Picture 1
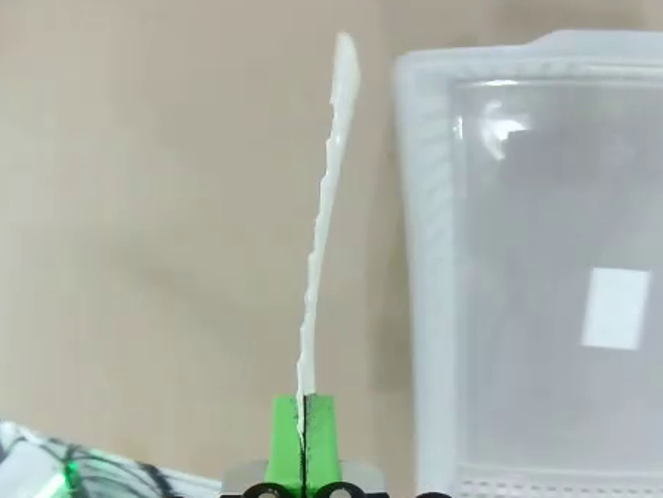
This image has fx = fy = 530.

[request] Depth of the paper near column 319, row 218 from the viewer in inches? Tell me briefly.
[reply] Roughly 12.8 in.
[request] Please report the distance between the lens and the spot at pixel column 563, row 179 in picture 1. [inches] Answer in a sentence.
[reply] The spot at pixel column 563, row 179 in picture 1 sits about 10.9 in away.
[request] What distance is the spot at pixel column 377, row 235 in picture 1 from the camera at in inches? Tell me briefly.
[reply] Around 12.9 in.
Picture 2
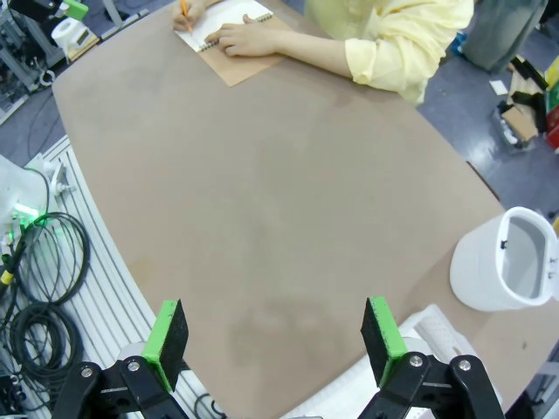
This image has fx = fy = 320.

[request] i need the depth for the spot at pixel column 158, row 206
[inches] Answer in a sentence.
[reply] The camera is 19.9 in from the spot at pixel column 158, row 206.
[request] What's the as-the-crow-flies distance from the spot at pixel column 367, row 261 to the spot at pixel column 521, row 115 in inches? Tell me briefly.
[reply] approx 70.9 in
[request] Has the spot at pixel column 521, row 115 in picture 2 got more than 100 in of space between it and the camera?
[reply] no
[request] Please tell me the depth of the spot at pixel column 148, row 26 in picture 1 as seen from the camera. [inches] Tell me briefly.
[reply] Estimated at 13.4 in.
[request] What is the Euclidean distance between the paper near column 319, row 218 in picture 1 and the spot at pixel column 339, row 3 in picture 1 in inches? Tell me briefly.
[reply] Close to 5.1 in.
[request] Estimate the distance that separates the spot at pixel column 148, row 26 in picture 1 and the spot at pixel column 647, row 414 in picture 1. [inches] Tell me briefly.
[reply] Roughly 16.8 in in a straight line.
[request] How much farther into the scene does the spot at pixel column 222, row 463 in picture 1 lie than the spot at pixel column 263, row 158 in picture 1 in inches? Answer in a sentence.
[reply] That's about 3.9 in.
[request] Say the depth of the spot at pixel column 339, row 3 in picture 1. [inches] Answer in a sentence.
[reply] I'd estimate 11.5 in.
